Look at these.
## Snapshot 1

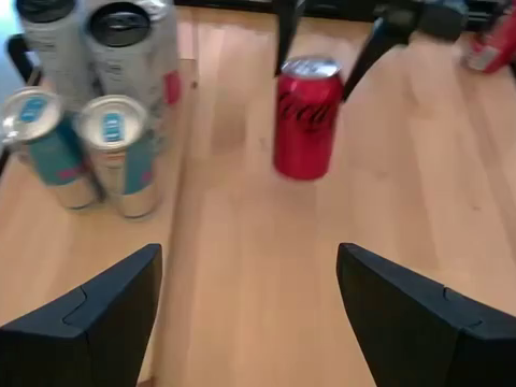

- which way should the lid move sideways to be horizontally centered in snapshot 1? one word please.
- Right.
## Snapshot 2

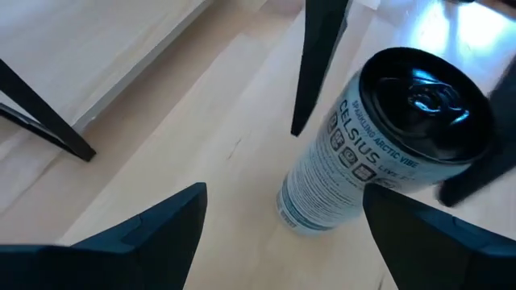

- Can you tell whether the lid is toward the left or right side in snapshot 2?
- Right.
